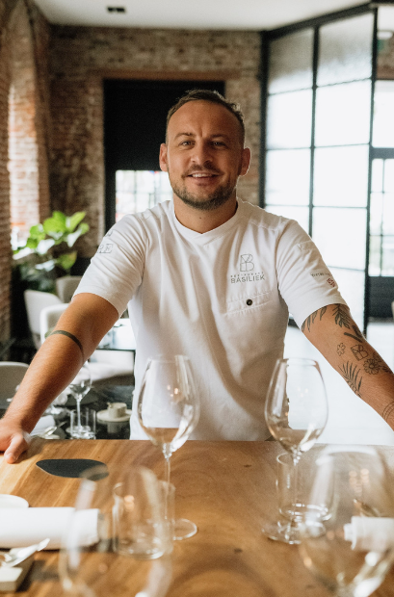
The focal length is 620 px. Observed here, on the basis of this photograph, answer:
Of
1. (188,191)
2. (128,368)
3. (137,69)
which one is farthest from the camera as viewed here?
(137,69)

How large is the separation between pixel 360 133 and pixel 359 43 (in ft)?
2.94

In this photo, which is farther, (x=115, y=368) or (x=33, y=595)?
(x=115, y=368)

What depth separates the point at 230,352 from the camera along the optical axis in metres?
1.71

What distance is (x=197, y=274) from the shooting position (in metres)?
1.77

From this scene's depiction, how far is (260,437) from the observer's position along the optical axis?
5.48 feet

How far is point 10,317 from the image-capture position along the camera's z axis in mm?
5480

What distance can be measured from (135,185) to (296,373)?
278 inches

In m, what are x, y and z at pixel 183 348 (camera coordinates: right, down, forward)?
(-0.04, 0.14, 1.72)

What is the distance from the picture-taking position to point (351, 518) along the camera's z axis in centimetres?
57

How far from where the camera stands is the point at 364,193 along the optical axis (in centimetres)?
636

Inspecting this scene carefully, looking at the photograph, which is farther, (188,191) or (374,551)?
(188,191)

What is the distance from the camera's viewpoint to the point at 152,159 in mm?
7665

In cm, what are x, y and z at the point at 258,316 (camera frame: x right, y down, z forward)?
(17, 5, 173)

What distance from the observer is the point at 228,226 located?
183cm

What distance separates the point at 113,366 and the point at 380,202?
5.44m

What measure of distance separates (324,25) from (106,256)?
5878mm

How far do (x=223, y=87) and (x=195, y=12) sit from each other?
3.50 ft

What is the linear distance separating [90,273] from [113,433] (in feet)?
2.14

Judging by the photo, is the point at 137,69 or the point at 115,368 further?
the point at 137,69

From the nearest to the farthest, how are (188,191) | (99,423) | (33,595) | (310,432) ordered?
(33,595) → (310,432) → (188,191) → (99,423)

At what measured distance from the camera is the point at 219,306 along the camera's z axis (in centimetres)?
173

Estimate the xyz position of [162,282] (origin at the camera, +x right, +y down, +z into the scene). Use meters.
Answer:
(-0.10, -0.04, 1.76)
